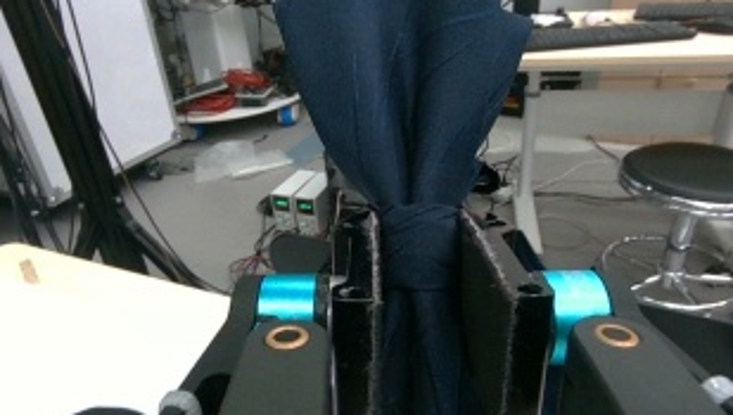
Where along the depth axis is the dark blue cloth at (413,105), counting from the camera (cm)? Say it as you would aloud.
eleven centimetres
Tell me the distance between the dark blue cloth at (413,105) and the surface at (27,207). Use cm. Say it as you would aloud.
one hundred twenty-seven centimetres
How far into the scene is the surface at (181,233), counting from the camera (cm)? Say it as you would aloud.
one hundred ninety-two centimetres
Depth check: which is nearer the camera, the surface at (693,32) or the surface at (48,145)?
the surface at (693,32)
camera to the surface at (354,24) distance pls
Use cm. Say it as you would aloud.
ten centimetres
